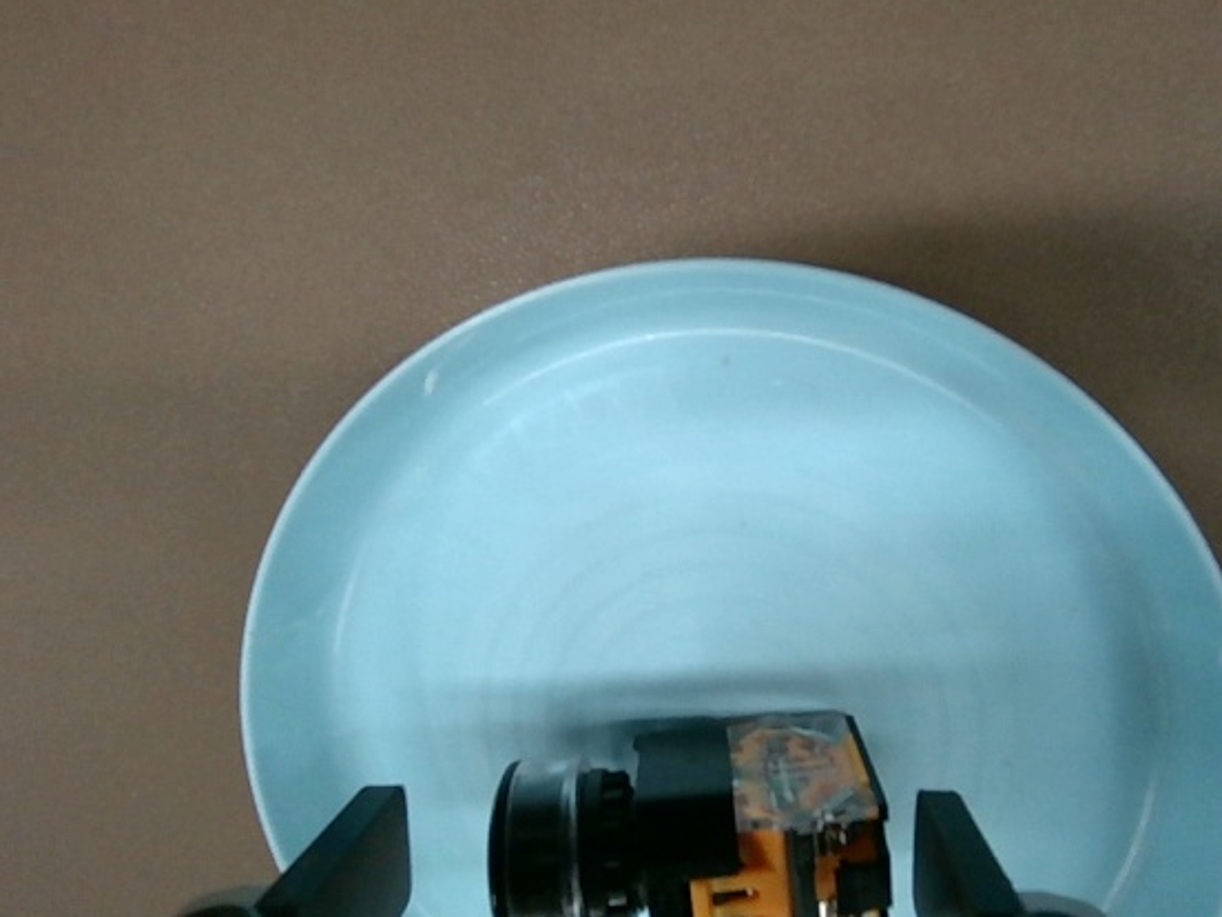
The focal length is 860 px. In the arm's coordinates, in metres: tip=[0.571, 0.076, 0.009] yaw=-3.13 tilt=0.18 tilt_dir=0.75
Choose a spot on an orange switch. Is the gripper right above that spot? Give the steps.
Orange switch: at (731, 840)
Going straight down, the gripper lands at: (661, 836)
Offset right in the picture ≈ 0.016 m
Offset up in the picture ≈ 0.014 m
Picture right, in the arm's axes = (cos(yaw), sin(yaw)) = (cos(-3.13), sin(-3.13)) = (-1.000, -0.012)
Picture up, in the arm's axes = (-sin(yaw), cos(yaw)) = (0.012, -1.000)
Move = offset right × picture right + offset up × picture up = 0.016 × (-1.000, -0.012) + 0.014 × (0.012, -1.000) = (-0.016, -0.014) m
Target = tip + move = (0.571, 0.076) + (-0.016, -0.014) = (0.555, 0.062) m
Distance to move = √((-0.016)² + (-0.014)²) = 0.021 m
Lined up (within 0.02 m)? 0.021 ≥ 0.02, so no
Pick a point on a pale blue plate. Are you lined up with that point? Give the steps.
Pale blue plate: at (731, 479)
Going straight down, the gripper lands at: (661, 836)
Offset right in the picture ≈ 0.013 m
Offset up in the picture ≈ 0.068 m
Picture right, in the arm's axes = (cos(yaw), sin(yaw)) = (cos(-3.13), sin(-3.13)) = (-1.000, -0.012)
Picture up, in the arm's axes = (-sin(yaw), cos(yaw)) = (0.012, -1.000)
Move = offset right × picture right + offset up × picture up = 0.013 × (-1.000, -0.012) + 0.068 × (0.012, -1.000) = (-0.012, -0.068) m
Target = tip + move = (0.571, 0.076) + (-0.012, -0.068) = (0.559, 0.008) m
Distance to move = √((-0.012)² + (-0.068)²) = 0.069 m
Lined up (within 0.02 m)? 0.069 ≥ 0.02, so no
